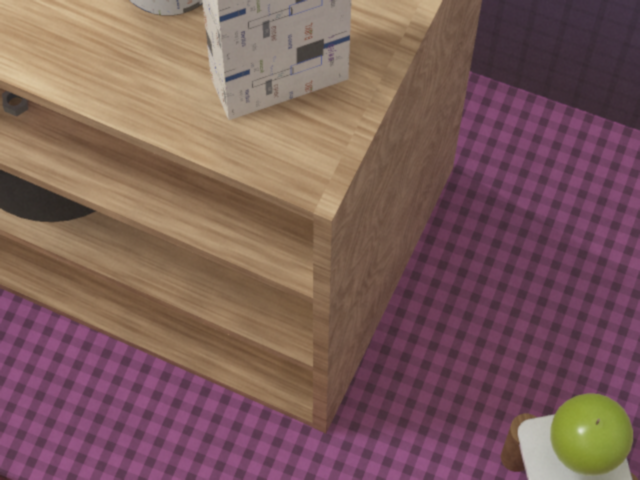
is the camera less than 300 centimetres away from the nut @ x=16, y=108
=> Yes
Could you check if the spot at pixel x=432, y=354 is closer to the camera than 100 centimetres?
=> No
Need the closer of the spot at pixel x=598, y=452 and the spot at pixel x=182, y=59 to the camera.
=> spot at pixel x=182, y=59
